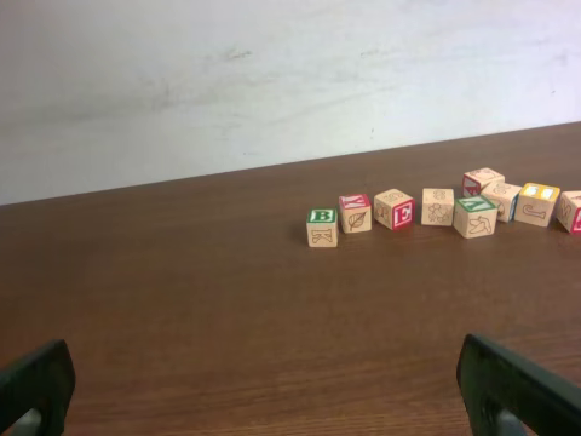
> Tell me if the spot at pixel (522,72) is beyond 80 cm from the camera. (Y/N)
N
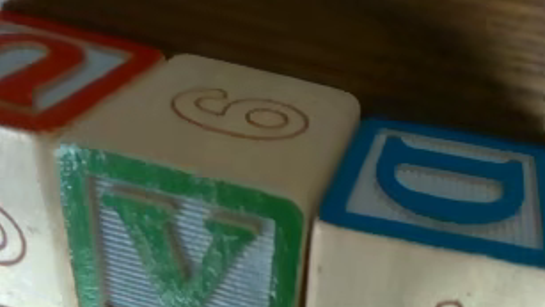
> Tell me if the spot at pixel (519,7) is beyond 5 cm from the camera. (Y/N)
Y
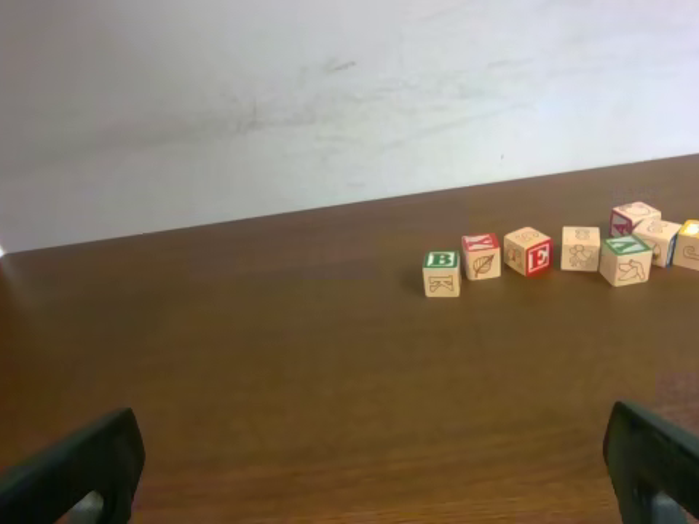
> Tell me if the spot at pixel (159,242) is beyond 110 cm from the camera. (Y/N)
N
